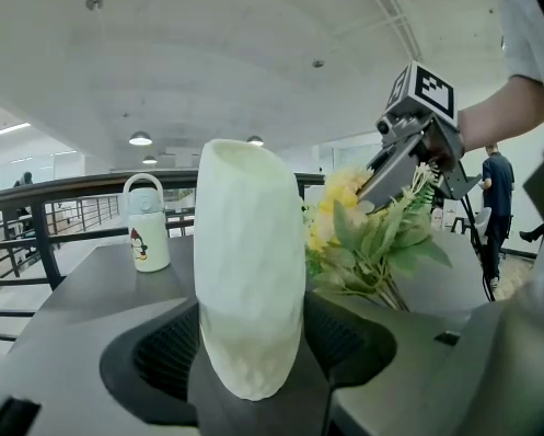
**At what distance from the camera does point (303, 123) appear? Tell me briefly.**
The camera depth at point (303, 123) is 4.29 meters.

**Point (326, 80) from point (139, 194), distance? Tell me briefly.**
distance from point (326, 80) to point (139, 194) is roughly 4.48 meters

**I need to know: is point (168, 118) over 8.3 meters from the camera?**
No.

